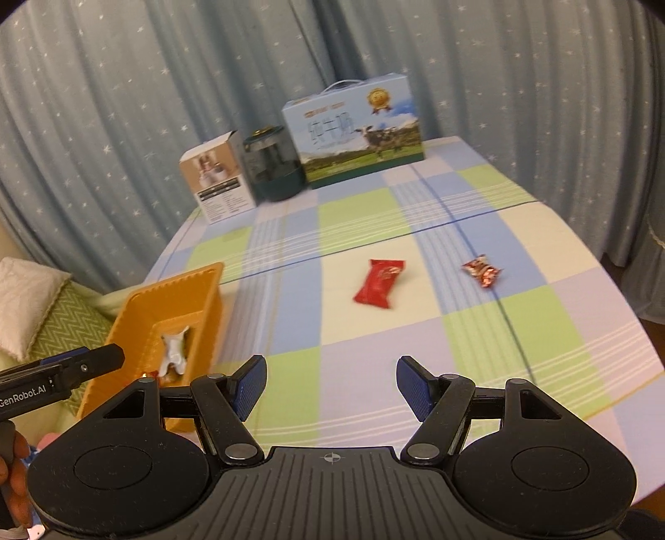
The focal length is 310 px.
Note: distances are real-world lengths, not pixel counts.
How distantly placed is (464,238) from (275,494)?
0.446 metres

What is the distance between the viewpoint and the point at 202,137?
2.599 feet

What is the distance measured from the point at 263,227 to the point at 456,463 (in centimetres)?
62.0

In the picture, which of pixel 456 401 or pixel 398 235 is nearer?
pixel 456 401

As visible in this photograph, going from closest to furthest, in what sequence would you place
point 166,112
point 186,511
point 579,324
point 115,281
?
point 186,511, point 579,324, point 166,112, point 115,281

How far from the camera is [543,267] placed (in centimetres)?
34.1

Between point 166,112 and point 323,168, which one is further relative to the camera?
point 166,112

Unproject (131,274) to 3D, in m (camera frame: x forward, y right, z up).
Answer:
(1.137, -0.856, 0.055)

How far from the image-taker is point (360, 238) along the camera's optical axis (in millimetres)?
499

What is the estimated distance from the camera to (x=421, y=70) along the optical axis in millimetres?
664

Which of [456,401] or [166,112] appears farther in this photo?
[166,112]

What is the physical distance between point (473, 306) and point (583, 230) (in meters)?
1.100

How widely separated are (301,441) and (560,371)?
0.891ft

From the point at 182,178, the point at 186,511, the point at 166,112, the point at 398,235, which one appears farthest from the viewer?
the point at 182,178

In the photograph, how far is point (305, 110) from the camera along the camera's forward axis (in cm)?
57.6

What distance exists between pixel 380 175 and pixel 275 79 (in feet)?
1.273

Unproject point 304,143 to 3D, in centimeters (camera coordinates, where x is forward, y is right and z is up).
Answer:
(62.1, -5.9, 31.2)

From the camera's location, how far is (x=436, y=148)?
68.4cm

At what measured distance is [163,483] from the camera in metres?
0.043

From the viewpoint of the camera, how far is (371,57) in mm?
626

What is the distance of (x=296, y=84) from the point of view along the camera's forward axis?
0.654m

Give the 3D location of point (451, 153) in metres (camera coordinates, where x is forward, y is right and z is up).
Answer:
(0.643, 0.279, 0.313)

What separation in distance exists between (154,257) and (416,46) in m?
1.170
